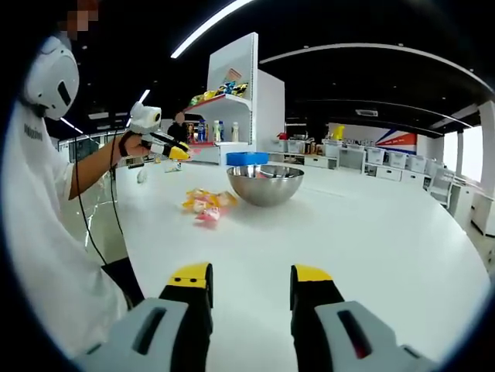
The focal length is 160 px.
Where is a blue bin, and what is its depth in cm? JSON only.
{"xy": [236, 159], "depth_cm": 111.4}
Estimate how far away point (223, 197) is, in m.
0.41
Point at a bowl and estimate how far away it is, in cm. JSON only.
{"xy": [264, 185], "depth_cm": 33.8}
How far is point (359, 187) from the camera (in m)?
0.61
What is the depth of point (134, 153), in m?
0.35
